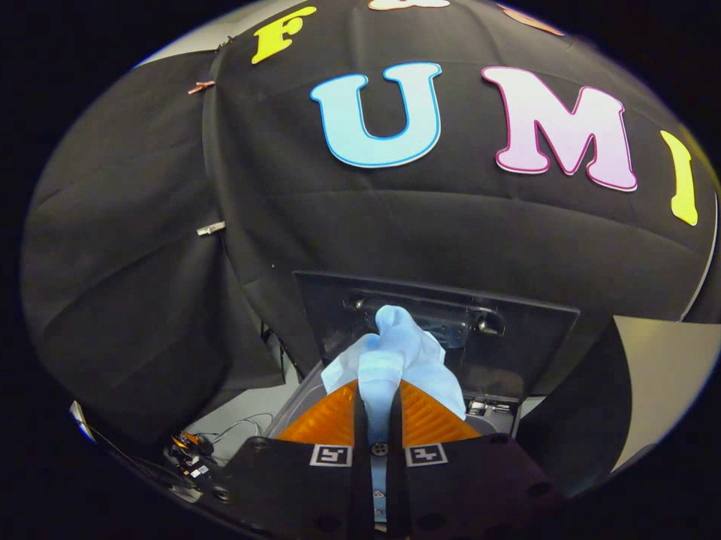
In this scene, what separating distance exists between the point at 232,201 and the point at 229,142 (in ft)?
0.834

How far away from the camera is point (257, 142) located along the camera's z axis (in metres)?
0.614

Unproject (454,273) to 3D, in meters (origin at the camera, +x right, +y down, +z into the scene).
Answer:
(0.227, 0.008, 0.564)

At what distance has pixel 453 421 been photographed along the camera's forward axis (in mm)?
83

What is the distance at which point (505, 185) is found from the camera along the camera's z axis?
412 mm

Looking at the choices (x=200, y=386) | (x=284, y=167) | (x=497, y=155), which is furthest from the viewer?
(x=200, y=386)

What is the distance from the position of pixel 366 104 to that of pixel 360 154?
0.481 ft

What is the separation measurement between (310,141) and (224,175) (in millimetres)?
407

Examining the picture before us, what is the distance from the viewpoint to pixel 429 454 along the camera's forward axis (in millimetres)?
56

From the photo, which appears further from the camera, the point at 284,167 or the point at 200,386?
the point at 200,386

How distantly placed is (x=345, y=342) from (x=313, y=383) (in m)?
0.127

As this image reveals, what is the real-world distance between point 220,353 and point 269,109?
1.173 meters

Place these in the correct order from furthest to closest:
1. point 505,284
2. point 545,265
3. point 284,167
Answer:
point 284,167 > point 505,284 > point 545,265

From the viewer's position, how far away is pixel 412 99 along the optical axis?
394 mm

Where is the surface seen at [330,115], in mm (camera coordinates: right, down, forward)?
(-85, -438, 488)

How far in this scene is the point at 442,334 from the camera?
0.889 ft

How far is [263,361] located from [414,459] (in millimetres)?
1329

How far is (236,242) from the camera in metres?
0.845

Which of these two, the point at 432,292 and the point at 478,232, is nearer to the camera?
the point at 432,292

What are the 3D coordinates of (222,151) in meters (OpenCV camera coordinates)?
(-0.510, -0.497, 0.689)

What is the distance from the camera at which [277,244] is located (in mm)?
788

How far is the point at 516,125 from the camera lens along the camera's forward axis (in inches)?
13.00

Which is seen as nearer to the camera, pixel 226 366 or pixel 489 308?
pixel 489 308
